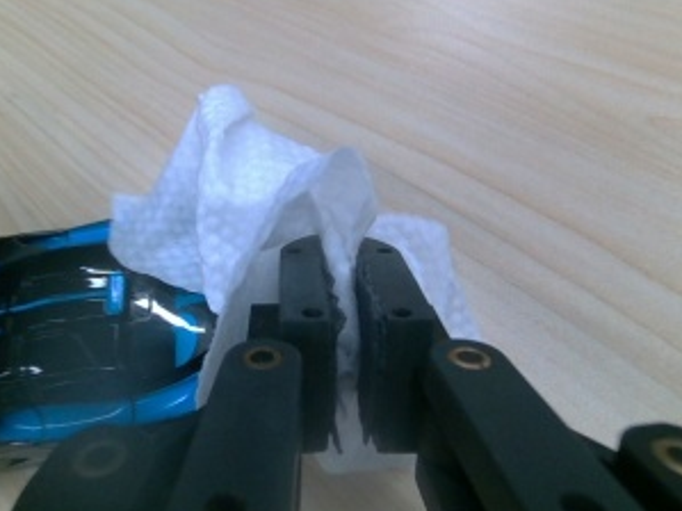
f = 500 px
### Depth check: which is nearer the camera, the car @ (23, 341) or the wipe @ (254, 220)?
wipe

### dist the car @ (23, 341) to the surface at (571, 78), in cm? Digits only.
19.0

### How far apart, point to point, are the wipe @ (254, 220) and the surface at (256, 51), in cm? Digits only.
13.8

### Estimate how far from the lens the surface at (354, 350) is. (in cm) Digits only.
8.7

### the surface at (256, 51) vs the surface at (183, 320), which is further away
surface at (256, 51)

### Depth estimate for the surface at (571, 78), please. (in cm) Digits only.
18.0

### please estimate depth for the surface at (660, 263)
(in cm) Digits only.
14.5

